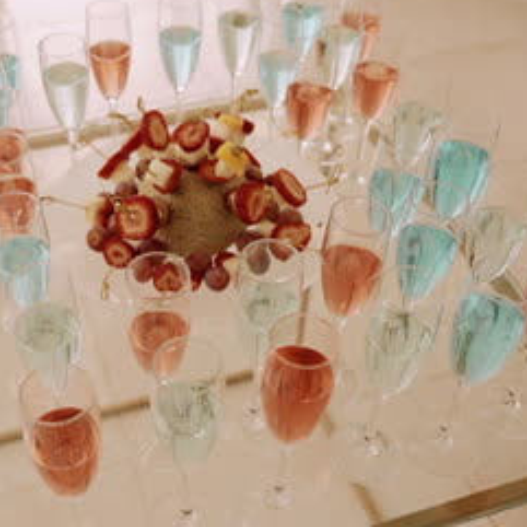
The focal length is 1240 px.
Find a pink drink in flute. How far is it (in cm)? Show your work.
Pixel: (296, 385)
Opposite edges: (276, 506), (307, 313)
Apparent size = sqrt((307 - 276)^2 + (506 - 313)^2) = 195 px
Physical size: about 16.2 cm
Depth = focal length * physical size / apparent size = 1240 * 16.2 / 195 = 103.0 cm
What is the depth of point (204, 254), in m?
1.223
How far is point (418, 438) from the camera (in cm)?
116.8
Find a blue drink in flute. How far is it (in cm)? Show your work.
Pixel: (18, 246)
Opposite edges: (7, 191), (29, 305)
Apparent size = sqrt((29 - 7)^2 + (305 - 191)^2) = 116 px
Physical size: about 11.4 cm
Depth = focal length * physical size / apparent size = 1240 * 11.4 / 116 = 121.9 cm
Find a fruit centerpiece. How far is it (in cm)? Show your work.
Pixel: (193, 197)
Opposite edges: (88, 202), (307, 197)
Apparent size = sqrt((307 - 88)^2 + (202 - 197)^2) = 219 px
Physical size: about 21.9 cm
Depth = focal length * physical size / apparent size = 1240 * 21.9 / 219 = 124.0 cm
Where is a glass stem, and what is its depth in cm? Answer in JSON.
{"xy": [521, 381], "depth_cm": 121.9}
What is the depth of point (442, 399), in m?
1.202
